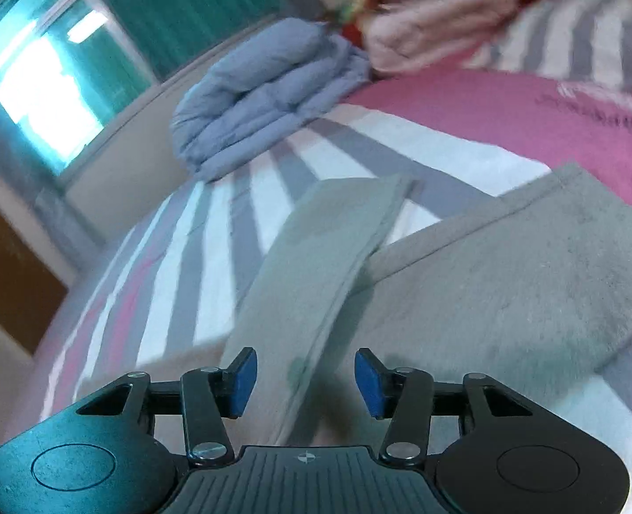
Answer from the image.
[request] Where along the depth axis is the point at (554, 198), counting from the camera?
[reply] 18.3 cm
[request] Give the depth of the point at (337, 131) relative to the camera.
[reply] 51.2 cm
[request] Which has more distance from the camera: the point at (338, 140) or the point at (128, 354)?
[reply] The point at (338, 140)
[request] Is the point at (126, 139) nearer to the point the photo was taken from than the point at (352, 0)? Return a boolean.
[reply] False
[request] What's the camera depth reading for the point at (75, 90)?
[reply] 125.3 cm
